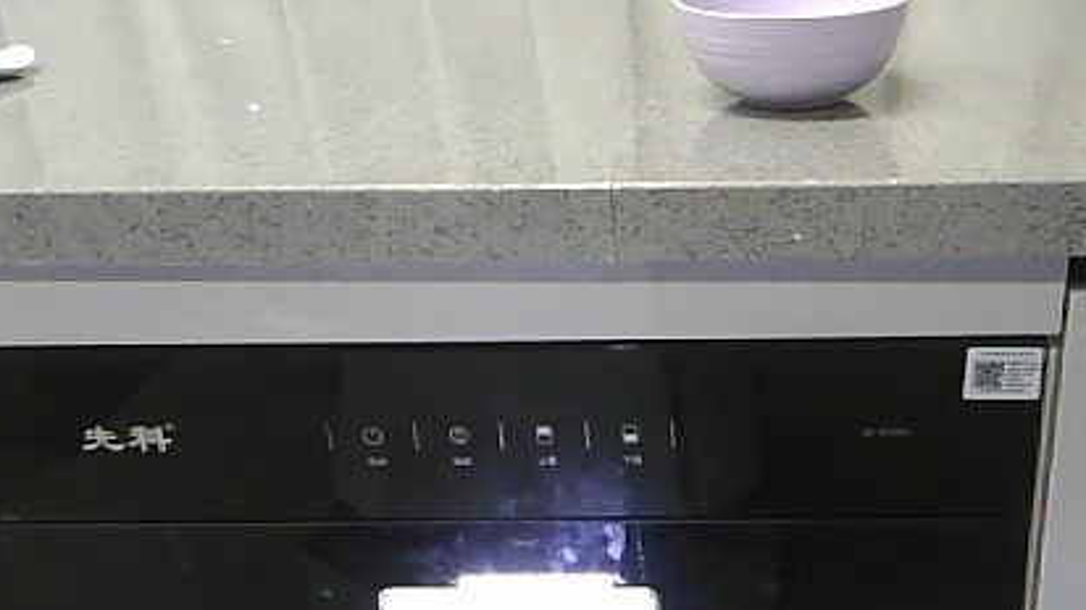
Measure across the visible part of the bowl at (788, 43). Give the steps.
Physical size ≈ 11.6 cm
Edges: (687, 43), (895, 43)
Apparent size = 895 − 687 = 208 px
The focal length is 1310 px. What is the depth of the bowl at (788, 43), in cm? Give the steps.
Depth = focal length × physical size ÷ apparent size = 1310 × 11.6 ÷ 208 = 73.1 cm
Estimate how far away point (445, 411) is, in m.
0.718
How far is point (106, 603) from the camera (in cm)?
78.7
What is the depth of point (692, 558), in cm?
75.7
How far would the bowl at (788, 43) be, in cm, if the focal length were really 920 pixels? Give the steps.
Depth = focal length × physical size ÷ apparent size = 920 × 11.6 ÷ 208 = 51.3 cm
